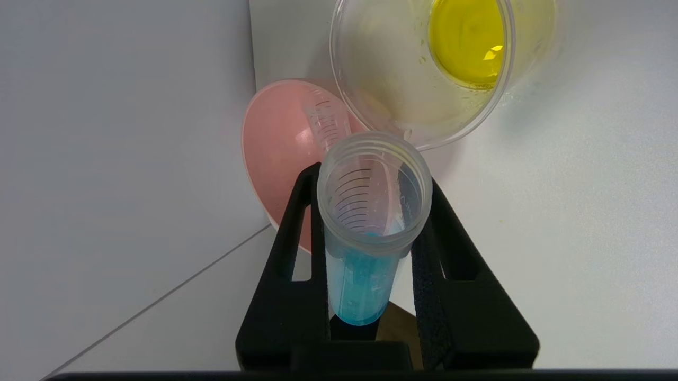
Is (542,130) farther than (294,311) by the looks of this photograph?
Yes

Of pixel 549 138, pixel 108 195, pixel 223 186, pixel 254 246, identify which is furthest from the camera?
pixel 254 246

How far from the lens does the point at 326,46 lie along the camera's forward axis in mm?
289

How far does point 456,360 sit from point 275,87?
20.8 centimetres

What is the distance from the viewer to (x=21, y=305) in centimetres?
25.1

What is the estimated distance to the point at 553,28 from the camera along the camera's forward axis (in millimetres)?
194

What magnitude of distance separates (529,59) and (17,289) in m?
0.382

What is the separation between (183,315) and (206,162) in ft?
0.609

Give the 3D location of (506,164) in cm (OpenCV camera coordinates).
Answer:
(12.2, -1.7, 24.3)

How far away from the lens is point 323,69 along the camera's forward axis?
0.985ft

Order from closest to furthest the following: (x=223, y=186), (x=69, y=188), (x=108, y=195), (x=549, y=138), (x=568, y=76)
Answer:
(x=568, y=76), (x=549, y=138), (x=69, y=188), (x=108, y=195), (x=223, y=186)

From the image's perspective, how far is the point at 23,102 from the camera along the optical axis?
0.692ft

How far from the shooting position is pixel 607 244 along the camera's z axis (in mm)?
224

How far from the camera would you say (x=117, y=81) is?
250mm

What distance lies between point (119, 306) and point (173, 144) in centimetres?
16.2

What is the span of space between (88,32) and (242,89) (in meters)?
0.142

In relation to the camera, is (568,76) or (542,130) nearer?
(568,76)

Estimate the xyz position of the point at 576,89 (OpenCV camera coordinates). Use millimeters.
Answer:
(141, -58, 199)

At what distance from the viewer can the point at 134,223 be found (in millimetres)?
302

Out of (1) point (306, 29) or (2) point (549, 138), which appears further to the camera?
(1) point (306, 29)

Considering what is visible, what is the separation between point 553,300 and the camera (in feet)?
0.872

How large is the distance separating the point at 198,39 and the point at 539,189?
0.962 ft

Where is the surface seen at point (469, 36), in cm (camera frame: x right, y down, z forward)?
(8.5, -9.6, 21.5)
